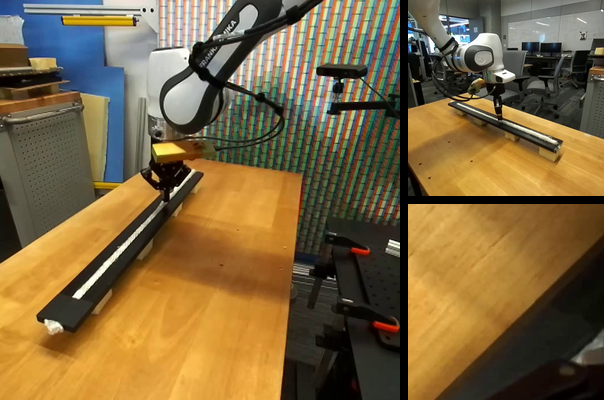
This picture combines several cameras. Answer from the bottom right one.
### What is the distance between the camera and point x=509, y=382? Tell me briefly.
About 19.8 cm.

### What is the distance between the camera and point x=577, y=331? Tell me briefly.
About 18.3 cm.

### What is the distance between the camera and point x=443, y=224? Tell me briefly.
About 22.5 cm.

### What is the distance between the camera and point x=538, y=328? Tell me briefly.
About 18.4 cm.

